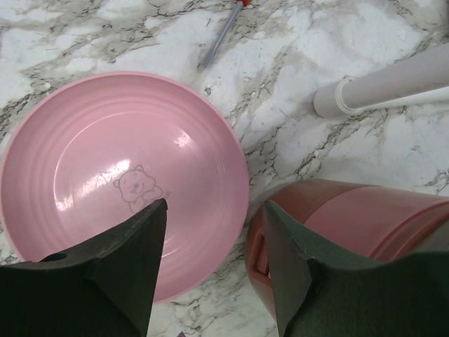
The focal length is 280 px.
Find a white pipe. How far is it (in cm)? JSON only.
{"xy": [423, 73], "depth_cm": 17.3}
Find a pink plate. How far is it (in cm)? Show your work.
Pixel: (116, 142)
Edge pixels: (10, 141), (244, 217)
Size in the image = √((244 - 10)² + (217 - 141)²) = 246 px
Real size ≈ 19.8 cm
Depth = focal length · real size / size in the image = 280 · 19.8 / 246 = 22.5 cm
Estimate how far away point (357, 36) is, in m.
0.305
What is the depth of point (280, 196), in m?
0.262
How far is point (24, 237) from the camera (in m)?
0.217
